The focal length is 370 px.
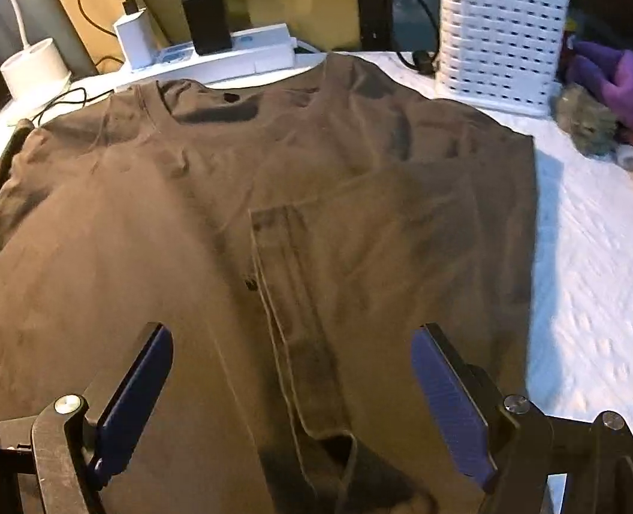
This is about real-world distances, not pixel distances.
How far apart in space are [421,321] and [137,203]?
18.8 cm

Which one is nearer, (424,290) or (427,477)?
(427,477)

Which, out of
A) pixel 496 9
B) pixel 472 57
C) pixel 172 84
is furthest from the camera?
pixel 172 84

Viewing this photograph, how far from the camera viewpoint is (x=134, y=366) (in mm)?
82

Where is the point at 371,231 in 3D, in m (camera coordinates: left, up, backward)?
(-0.028, 0.013, -0.186)

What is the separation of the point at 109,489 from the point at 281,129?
24.3cm

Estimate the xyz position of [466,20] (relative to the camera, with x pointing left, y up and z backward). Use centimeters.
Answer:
(-11.0, 16.4, -20.5)

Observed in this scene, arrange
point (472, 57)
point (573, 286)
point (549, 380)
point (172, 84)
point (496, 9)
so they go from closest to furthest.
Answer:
point (549, 380) < point (573, 286) < point (496, 9) < point (472, 57) < point (172, 84)

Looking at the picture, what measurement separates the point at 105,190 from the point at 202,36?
17.7 cm

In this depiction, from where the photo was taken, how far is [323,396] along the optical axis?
0.460 ft

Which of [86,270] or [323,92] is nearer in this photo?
[86,270]

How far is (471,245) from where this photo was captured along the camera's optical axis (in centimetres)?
17.1

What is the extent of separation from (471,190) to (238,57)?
248mm

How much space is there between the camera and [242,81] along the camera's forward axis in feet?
1.036

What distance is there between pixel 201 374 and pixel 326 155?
15.1 centimetres

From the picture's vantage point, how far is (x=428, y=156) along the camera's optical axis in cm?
21.3

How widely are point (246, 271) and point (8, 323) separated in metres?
0.165

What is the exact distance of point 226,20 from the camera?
284 mm

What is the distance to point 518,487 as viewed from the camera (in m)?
0.050

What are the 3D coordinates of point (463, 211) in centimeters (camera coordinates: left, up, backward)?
(-7.8, 2.3, -18.4)

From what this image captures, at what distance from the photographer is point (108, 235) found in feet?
0.684

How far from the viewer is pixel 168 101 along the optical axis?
281 mm
